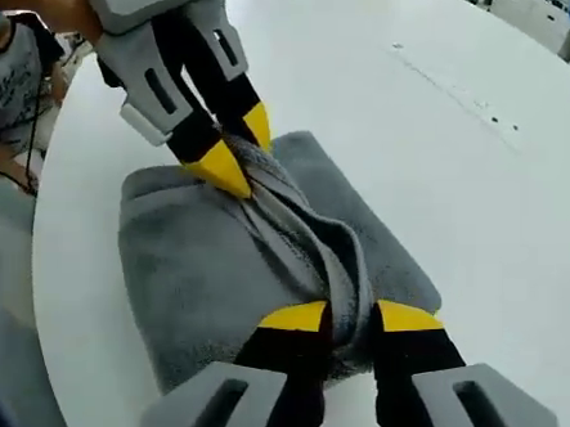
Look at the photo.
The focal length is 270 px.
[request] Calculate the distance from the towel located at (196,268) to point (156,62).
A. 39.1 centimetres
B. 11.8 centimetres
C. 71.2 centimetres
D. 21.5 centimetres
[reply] B
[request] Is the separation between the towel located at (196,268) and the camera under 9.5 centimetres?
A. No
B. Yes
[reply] A
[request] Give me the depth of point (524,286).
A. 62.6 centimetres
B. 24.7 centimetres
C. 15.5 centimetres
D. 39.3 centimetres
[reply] C
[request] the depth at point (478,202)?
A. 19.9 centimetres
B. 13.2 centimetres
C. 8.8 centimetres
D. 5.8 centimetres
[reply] A
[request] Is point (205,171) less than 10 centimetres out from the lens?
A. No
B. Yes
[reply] A
